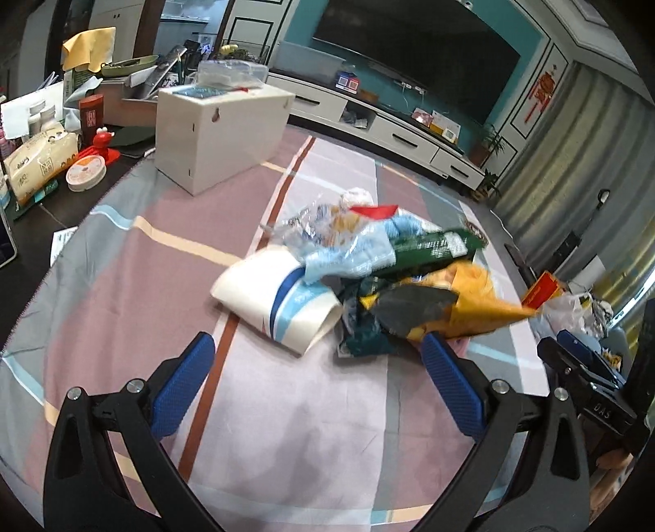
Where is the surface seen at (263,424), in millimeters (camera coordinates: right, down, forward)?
(-40, 116, 152)

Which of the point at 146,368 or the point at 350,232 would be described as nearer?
the point at 146,368

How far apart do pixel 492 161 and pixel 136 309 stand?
2950 millimetres

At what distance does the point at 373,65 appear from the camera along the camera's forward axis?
1505mm

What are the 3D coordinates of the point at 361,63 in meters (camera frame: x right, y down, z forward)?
(0.335, -1.585, 1.499)

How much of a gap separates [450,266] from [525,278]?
2069 mm

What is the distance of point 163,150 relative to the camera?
0.836 feet

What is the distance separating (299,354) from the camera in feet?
0.65

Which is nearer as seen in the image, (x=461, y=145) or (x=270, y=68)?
(x=270, y=68)

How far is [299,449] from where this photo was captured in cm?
14.7

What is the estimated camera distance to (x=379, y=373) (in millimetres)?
212

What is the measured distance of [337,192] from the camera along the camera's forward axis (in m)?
0.39

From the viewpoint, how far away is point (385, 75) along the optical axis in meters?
1.56

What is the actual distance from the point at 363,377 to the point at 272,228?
18.8cm

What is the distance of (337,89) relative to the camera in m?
1.49

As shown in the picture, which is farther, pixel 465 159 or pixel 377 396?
pixel 465 159

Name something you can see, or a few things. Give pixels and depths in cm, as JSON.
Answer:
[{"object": "light blue wrapper", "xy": [352, 254], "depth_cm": 19.8}, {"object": "white box", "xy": [221, 139], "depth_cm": 25.1}, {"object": "yellow chip bag", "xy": [470, 303], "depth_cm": 14.8}, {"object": "white paper cup", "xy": [279, 303], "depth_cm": 17.8}, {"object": "cloth-covered table", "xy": [123, 261], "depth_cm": 18.3}, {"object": "green packet", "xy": [434, 245], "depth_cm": 20.9}]

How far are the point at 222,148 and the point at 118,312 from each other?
0.706ft
